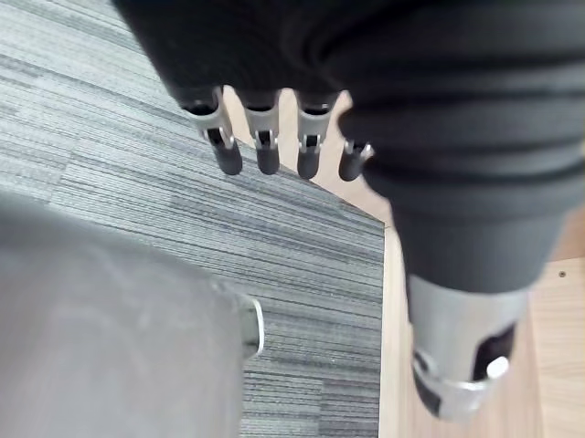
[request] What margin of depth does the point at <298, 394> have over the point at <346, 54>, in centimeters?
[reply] 40.4
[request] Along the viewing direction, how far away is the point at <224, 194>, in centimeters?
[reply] 49.6
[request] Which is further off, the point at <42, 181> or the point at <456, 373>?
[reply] point at <42, 181>
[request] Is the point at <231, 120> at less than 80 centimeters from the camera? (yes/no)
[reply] Yes.
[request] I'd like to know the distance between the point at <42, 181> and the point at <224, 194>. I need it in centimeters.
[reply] 25.8
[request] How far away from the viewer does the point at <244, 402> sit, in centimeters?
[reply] 41.8
